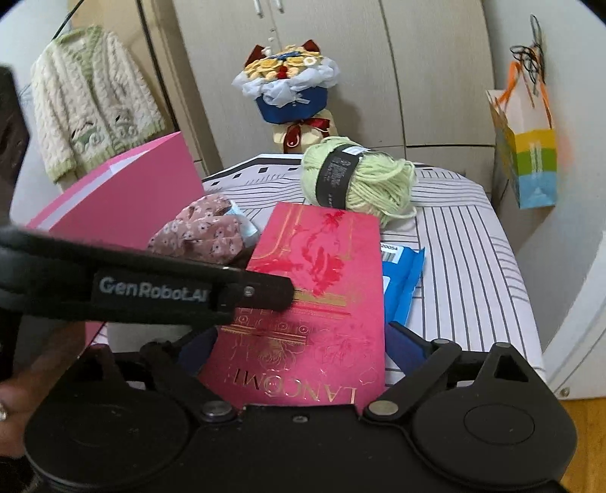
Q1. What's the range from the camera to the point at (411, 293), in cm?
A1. 17.4

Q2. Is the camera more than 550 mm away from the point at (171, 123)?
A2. Yes

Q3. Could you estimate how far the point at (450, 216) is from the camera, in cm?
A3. 26.1

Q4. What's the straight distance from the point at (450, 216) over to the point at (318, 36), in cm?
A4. 81.3

